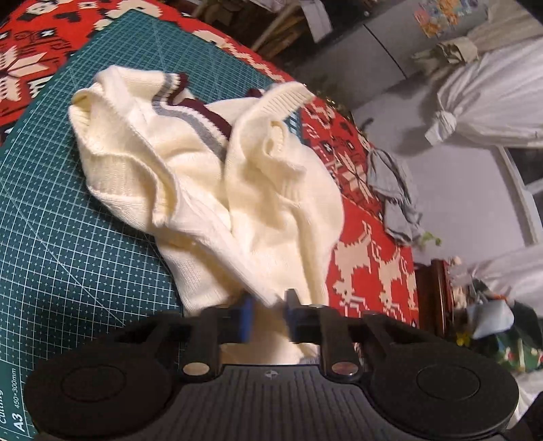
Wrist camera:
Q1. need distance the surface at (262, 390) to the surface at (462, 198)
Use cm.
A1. 138.6

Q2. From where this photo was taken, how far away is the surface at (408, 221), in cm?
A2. 45.6

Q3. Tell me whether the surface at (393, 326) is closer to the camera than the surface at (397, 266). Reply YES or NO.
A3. YES.

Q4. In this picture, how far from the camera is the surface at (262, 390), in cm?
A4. 5.5

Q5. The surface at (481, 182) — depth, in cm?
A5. 92.7

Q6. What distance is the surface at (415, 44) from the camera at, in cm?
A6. 98.5

